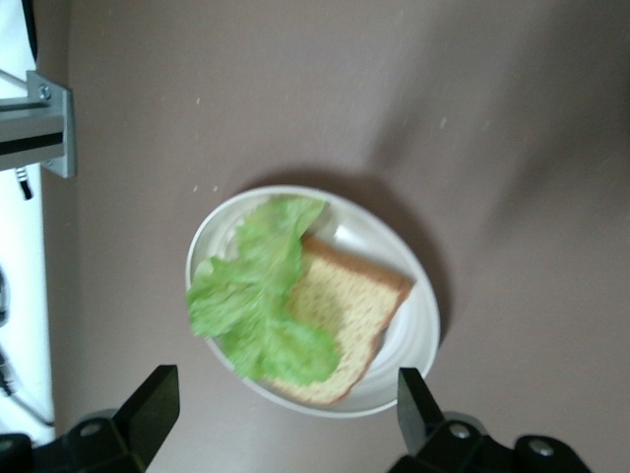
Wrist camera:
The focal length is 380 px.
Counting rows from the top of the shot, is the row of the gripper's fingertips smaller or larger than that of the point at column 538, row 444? smaller
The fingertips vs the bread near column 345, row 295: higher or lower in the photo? lower
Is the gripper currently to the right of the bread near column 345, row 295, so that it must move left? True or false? false
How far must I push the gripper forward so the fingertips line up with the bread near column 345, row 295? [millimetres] about 105mm
